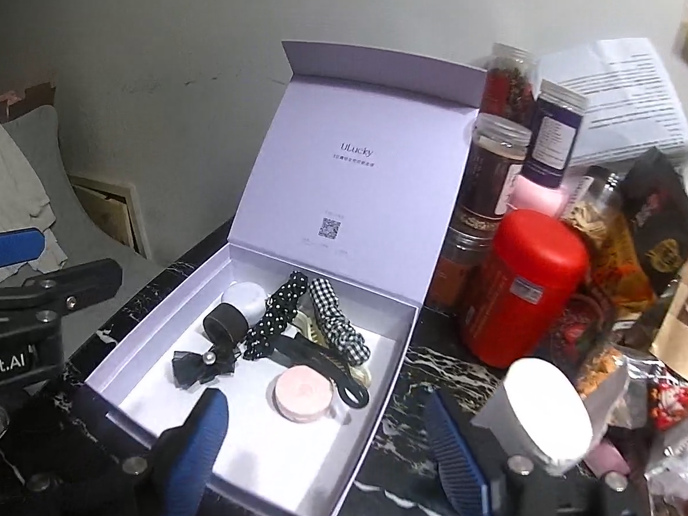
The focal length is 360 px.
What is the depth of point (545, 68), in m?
0.31
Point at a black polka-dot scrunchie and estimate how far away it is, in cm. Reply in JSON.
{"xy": [282, 304], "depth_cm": 35.0}
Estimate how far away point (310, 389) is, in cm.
30.0
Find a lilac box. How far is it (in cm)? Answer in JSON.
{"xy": [359, 165], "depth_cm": 34.8}
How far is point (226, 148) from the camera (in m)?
0.62
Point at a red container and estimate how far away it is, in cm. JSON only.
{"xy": [533, 267], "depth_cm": 27.3}
